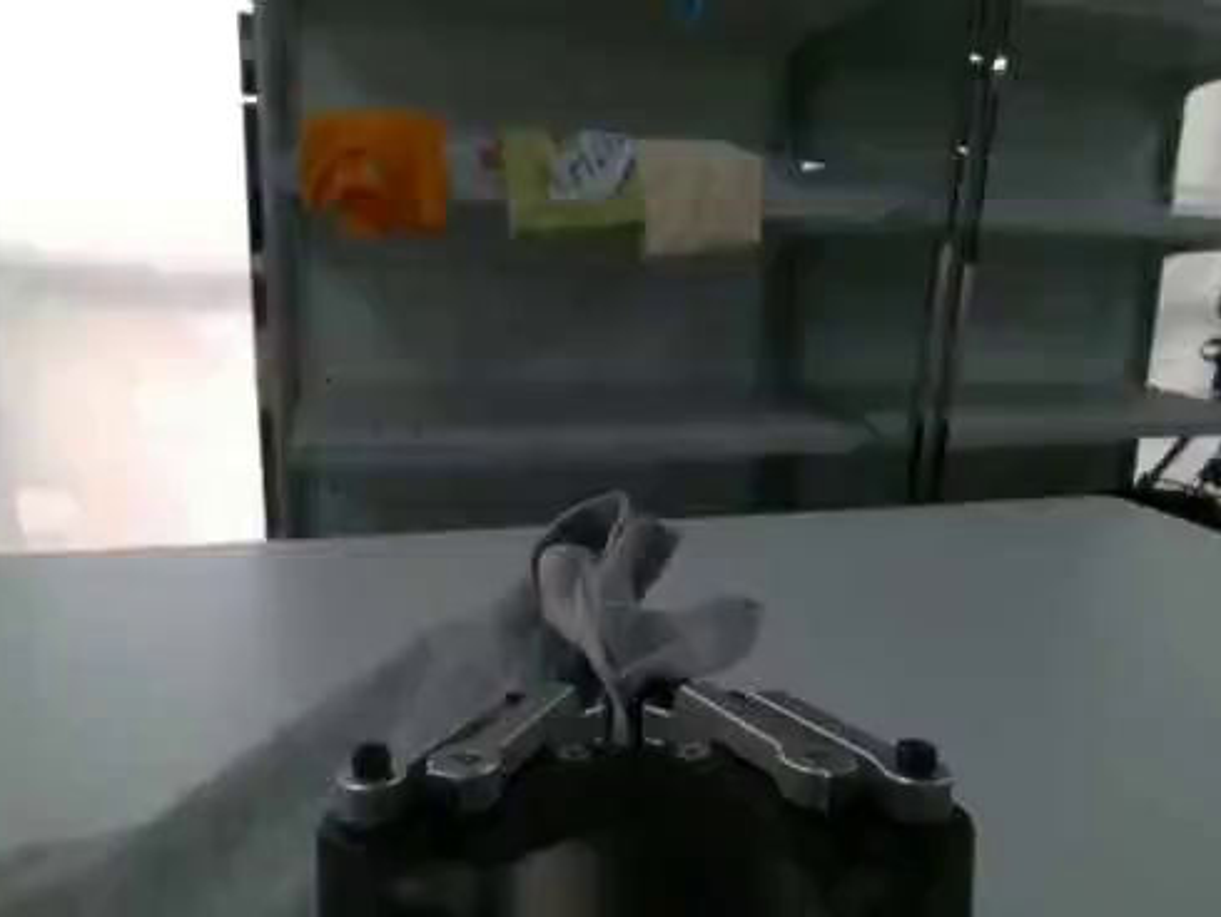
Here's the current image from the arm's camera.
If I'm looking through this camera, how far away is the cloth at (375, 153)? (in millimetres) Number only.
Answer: 1027
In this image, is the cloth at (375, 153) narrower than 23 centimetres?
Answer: Yes.
